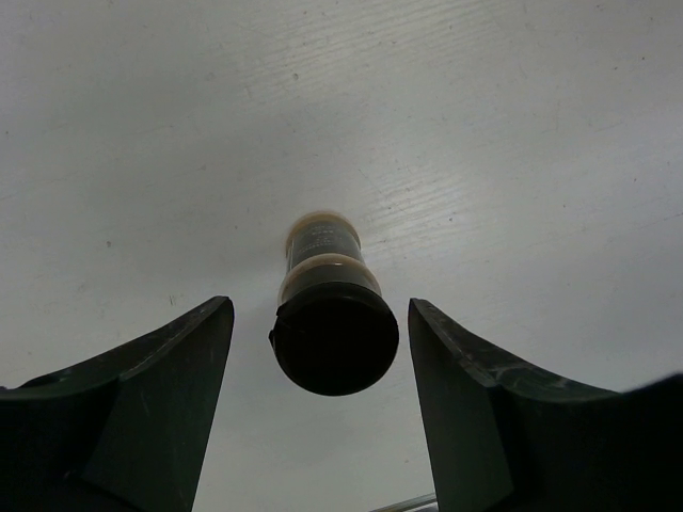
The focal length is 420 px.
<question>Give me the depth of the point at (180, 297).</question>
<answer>It's about 9.4 in away.</answer>
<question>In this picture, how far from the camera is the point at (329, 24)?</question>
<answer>About 7.7 in from the camera.</answer>
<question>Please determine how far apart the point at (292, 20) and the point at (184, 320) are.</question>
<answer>It's about 6.0 in.</answer>
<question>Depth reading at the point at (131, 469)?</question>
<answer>Looks like 3.1 in.</answer>
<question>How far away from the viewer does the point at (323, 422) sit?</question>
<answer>Estimated at 10.8 in.</answer>
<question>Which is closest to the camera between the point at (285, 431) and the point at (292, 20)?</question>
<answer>The point at (292, 20) is closer to the camera.</answer>
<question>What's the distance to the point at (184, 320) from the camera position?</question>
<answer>Its depth is about 4.6 in.</answer>
